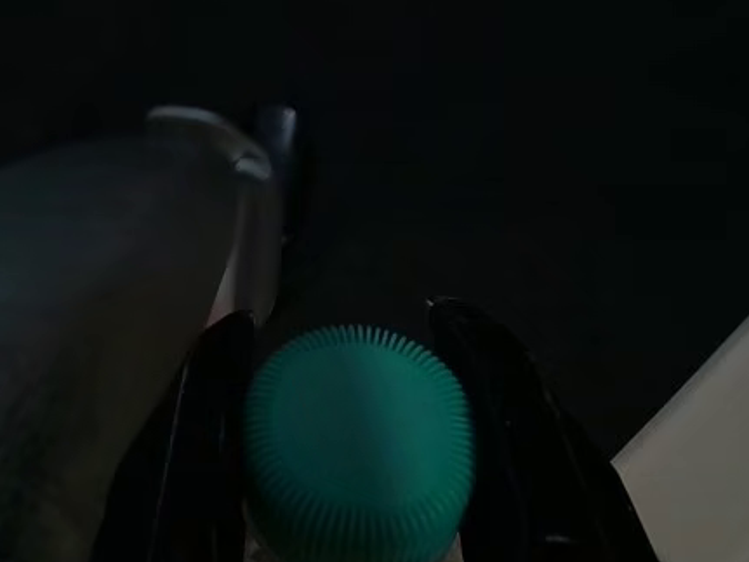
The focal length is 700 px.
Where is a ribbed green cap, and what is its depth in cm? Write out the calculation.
Pixel: (360, 439)
Edge pixels: (247, 461), (473, 461)
Size in pixels = 473 − 247 = 226 px
Physical size ≈ 2.5 cm
Distance = focal length × physical size ÷ size in pixels = 700 × 2.5 ÷ 226 = 7.7 cm
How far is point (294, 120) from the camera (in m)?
0.586
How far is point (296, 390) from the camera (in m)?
0.082
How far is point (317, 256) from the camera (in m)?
0.593
